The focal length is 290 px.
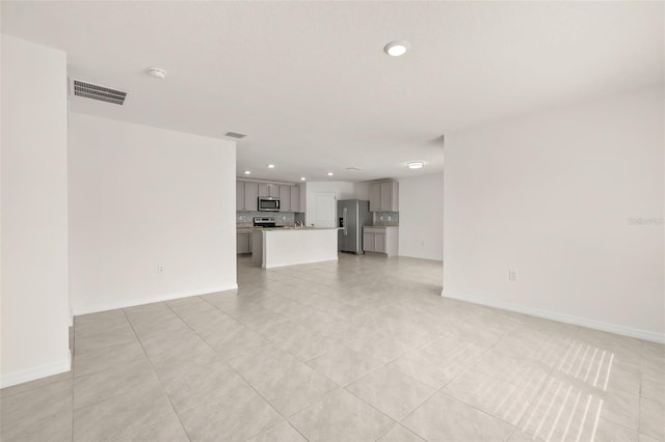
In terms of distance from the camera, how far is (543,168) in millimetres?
3430

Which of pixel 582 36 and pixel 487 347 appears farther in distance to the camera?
pixel 487 347

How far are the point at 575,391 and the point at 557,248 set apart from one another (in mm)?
1882

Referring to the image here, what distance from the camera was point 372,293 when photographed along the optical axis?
461cm

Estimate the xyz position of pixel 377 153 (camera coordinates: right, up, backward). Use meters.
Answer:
(0.88, 1.33, -5.62)

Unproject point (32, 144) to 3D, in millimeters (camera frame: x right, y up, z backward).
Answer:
(-2226, 567, -2135)

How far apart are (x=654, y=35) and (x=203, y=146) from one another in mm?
4926

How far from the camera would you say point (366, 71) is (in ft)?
8.17

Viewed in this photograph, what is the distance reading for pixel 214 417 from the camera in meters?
1.71

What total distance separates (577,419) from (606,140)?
283cm

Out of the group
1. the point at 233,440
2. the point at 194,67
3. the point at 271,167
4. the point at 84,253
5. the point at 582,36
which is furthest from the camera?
the point at 271,167

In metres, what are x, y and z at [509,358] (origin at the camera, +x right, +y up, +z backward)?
(1.50, -1.17, -2.44)

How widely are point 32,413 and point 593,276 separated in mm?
4892

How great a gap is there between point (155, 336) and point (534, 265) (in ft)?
14.2

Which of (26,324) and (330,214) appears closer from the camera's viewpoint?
(26,324)

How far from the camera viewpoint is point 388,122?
12.6 feet

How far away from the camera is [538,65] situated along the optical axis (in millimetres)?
2400

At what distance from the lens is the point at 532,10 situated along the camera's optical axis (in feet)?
5.81

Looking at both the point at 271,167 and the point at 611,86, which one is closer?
the point at 611,86

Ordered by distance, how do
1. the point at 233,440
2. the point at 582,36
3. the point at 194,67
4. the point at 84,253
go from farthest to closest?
the point at 84,253, the point at 194,67, the point at 582,36, the point at 233,440

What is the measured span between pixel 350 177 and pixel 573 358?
292 inches

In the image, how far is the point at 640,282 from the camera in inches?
113

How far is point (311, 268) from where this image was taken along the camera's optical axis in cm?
692
